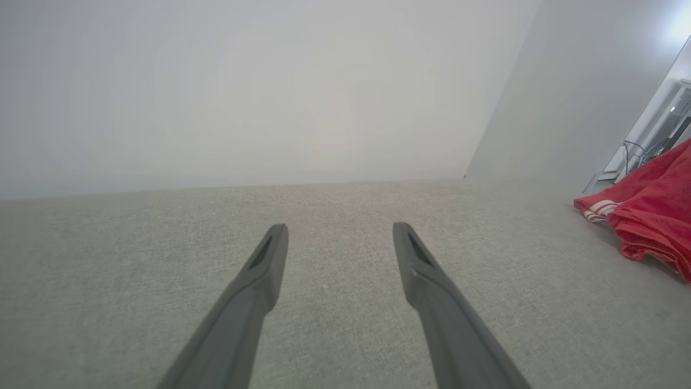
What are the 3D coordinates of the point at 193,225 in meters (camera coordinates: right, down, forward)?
(-0.135, 0.034, 0.238)

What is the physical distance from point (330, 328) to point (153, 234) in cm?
17.1

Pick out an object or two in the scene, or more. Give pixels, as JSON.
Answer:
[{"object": "white wall", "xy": [243, 91]}]

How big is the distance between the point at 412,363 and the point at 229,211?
0.203 meters

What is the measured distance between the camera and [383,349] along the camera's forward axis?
0.161 m

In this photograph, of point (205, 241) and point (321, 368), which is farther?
point (205, 241)

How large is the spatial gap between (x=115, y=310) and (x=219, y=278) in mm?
64

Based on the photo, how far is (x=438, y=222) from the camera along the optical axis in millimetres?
276

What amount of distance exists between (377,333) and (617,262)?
276 mm

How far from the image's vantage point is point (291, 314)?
0.567 feet

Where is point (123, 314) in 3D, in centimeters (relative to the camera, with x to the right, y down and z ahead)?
(-13.9, 8.0, 16.2)

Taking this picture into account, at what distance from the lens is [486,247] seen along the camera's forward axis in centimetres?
25.0

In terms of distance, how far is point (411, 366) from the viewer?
0.154m

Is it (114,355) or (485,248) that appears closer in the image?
(114,355)

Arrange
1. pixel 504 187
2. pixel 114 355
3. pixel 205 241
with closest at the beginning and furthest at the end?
pixel 114 355, pixel 205 241, pixel 504 187

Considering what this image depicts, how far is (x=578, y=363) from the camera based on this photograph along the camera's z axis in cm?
16.6

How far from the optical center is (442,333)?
6.1 cm

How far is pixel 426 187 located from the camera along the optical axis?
0.340 metres
